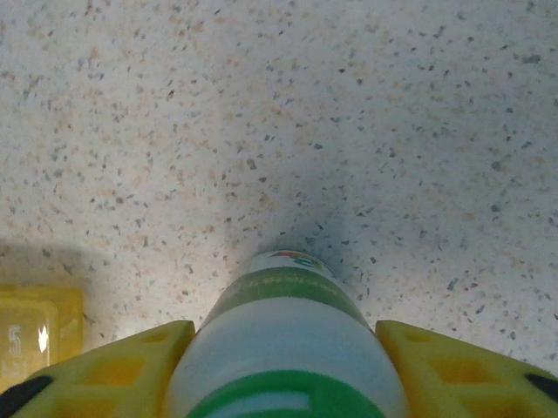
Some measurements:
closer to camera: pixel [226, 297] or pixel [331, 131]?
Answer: pixel [226, 297]
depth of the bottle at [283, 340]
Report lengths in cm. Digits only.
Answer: 6.2
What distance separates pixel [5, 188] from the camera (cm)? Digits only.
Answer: 14.7
